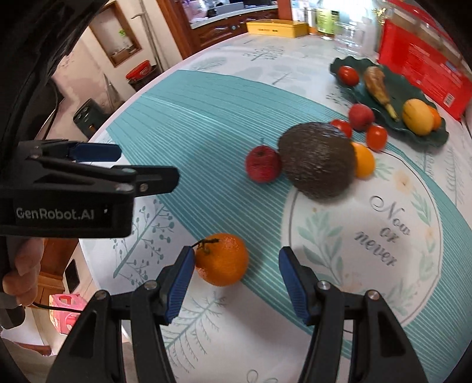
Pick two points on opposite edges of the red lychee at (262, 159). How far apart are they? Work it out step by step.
True size ~ 3.3 cm
Edges: (261, 145), (265, 182)
Apparent size = sqrt((265 - 261)**2 + (182 - 145)**2) = 37 px
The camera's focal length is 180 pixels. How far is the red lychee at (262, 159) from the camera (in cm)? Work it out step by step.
Distance from the camera = focal length * true size / apparent size = 180 * 3.3 / 37 = 16.1 cm
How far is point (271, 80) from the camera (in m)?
0.240
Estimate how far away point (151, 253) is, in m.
0.161
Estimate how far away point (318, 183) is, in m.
0.116
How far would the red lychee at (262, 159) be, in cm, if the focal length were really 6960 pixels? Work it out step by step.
Distance from the camera = focal length * true size / apparent size = 6960 * 3.3 / 37 = 620.8 cm
